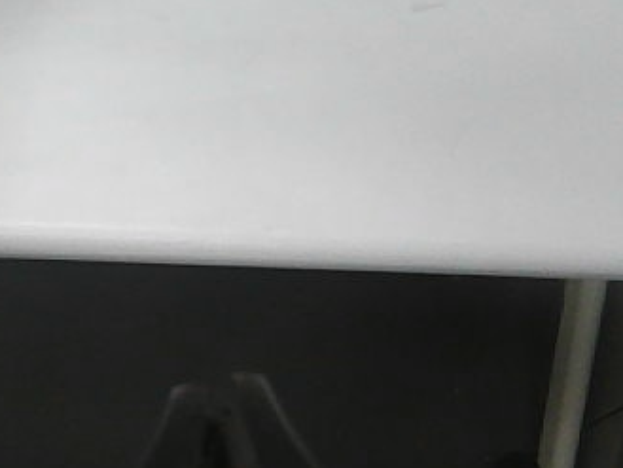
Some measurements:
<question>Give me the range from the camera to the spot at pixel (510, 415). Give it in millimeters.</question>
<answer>1158 millimeters.</answer>
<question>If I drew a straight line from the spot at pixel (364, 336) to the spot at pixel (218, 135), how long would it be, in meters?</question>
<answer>0.79 meters.</answer>
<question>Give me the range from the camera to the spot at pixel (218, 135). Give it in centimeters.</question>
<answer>40 centimeters.</answer>
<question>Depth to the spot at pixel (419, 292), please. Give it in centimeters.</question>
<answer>120 centimeters.</answer>
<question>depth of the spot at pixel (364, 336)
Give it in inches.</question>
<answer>46 inches.</answer>
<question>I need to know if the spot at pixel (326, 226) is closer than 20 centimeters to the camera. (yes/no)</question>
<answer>No.</answer>
